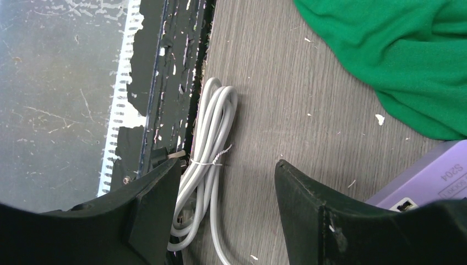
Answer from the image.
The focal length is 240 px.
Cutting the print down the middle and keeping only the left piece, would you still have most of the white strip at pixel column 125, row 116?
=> yes
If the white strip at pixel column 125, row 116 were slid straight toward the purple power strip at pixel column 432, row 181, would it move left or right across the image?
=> right
